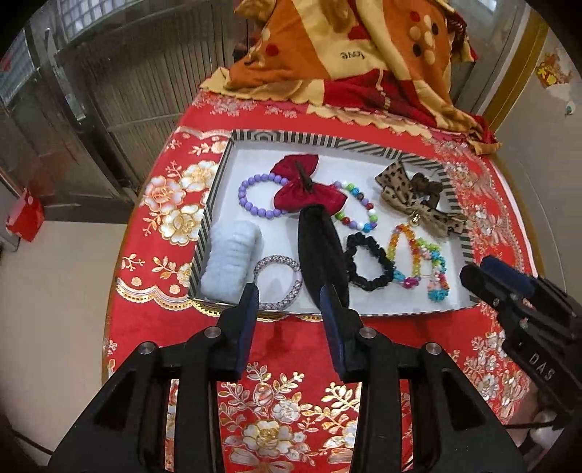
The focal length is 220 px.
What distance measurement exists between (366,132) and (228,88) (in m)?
0.293

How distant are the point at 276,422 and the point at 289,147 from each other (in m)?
0.339

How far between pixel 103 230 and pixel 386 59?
64.64 inches

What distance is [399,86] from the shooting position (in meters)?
0.383

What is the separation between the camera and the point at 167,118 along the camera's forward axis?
2.292 ft

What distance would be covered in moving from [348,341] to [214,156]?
1.000ft

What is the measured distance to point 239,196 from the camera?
0.264 metres

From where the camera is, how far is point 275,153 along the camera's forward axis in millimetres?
304

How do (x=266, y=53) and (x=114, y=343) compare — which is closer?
(x=114, y=343)

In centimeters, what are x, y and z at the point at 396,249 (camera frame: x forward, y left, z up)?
(25.3, -13.3, -1.4)

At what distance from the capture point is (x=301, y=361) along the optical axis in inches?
7.74

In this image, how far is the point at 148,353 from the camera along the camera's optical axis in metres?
0.062

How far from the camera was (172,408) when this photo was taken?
160 mm

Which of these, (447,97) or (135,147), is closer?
(447,97)

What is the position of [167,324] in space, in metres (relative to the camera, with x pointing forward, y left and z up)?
(0.201, 0.128, -0.091)

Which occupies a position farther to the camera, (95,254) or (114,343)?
(95,254)

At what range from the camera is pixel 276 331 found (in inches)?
8.23

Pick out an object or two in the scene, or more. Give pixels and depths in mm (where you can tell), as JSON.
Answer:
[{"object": "rainbow bead string", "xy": [418, 258]}, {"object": "multicoloured bead bracelet", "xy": [358, 211]}, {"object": "black scrunchie", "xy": [367, 266], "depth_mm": 241}, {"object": "red bow", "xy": [306, 189], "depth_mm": 252}, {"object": "red flowered tablecloth", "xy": [153, 204], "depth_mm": 250}, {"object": "silvery bangle", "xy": [280, 282]}]
